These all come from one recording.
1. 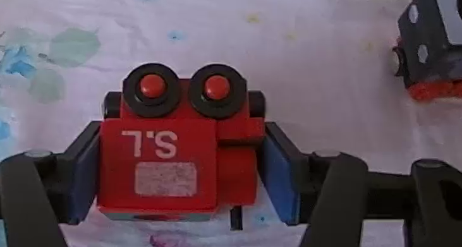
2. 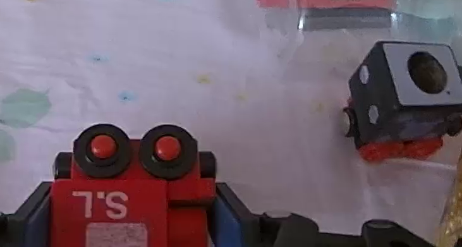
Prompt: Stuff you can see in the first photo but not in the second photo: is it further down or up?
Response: down

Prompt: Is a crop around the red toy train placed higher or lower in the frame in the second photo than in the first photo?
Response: lower

